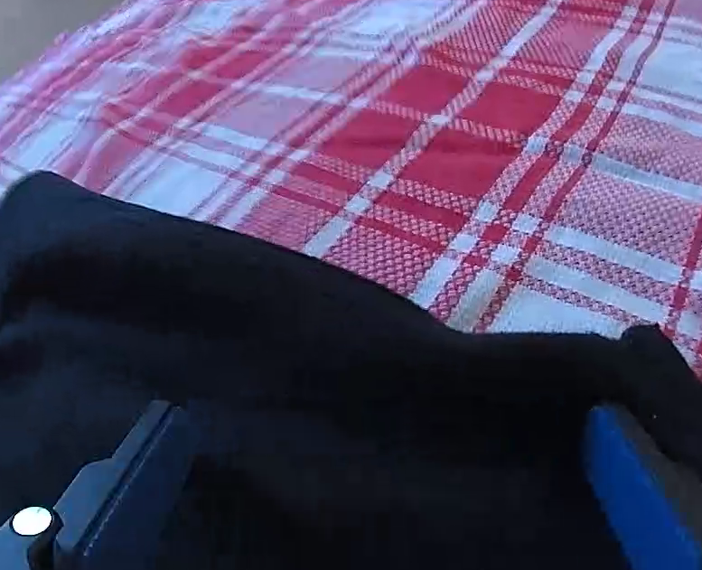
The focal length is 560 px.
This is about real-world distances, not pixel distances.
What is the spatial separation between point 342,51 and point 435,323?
190mm

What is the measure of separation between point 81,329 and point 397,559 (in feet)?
0.378

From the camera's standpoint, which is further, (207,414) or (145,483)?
(207,414)

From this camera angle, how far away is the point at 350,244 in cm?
16.8

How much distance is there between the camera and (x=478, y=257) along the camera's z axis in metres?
0.151

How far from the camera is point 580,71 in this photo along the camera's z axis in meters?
0.201

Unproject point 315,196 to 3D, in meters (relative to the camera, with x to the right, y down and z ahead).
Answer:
(-0.012, -0.030, 0.188)

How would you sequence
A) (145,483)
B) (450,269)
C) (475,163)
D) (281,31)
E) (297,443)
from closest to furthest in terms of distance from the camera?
(145,483) → (297,443) → (450,269) → (475,163) → (281,31)

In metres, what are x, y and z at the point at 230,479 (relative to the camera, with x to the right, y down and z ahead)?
(-0.027, 0.044, 0.118)

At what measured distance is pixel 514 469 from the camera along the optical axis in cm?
10.8

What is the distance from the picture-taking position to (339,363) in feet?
0.400

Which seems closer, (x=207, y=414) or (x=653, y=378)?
(x=653, y=378)

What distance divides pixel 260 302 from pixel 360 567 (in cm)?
6.6

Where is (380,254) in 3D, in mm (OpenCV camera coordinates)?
(9, -9, 162)

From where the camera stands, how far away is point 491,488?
0.349 feet

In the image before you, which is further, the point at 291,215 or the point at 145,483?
the point at 291,215

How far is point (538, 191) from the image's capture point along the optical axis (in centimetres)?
16.2

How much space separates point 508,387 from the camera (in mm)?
108

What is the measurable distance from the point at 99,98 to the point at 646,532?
1.178ft

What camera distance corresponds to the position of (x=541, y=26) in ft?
0.761

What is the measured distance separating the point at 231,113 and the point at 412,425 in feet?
0.609

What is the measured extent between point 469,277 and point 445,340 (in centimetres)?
3.8

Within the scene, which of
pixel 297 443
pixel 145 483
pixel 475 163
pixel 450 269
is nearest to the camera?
pixel 145 483
